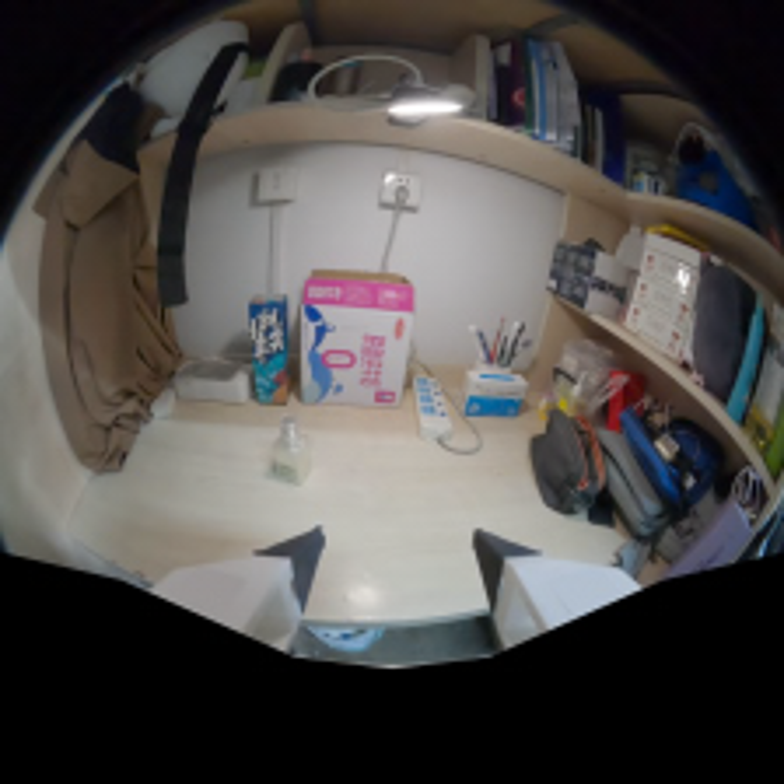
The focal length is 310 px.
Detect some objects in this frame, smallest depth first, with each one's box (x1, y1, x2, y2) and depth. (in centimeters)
clear glass bottle: [273, 416, 312, 483], 44.2 cm
dark gray pouch: [532, 410, 606, 514], 45.0 cm
blue carton: [248, 294, 290, 406], 55.1 cm
white box: [301, 270, 413, 406], 58.7 cm
white power strip: [413, 374, 452, 441], 63.9 cm
blue and white box: [466, 368, 528, 416], 67.1 cm

